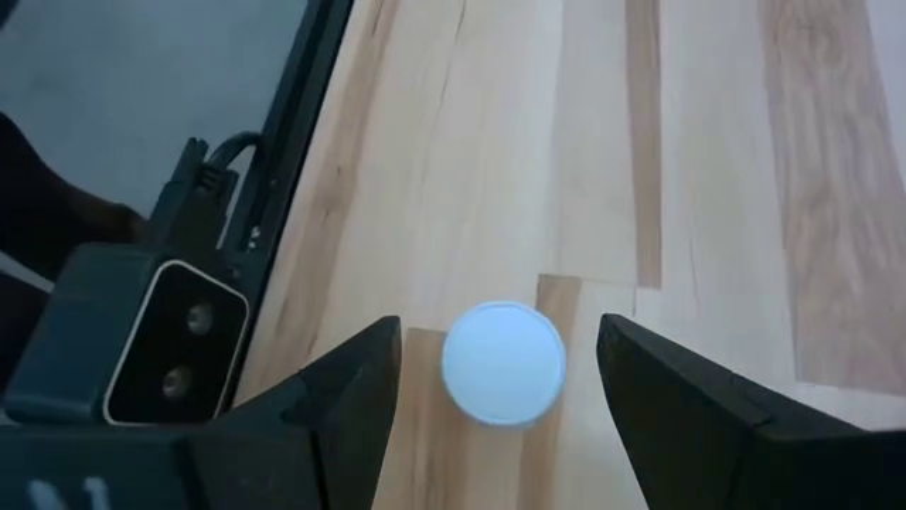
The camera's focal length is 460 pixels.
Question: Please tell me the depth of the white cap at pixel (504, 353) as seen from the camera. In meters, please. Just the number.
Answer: 0.095

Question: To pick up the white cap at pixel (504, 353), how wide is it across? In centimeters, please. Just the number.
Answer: 2.5

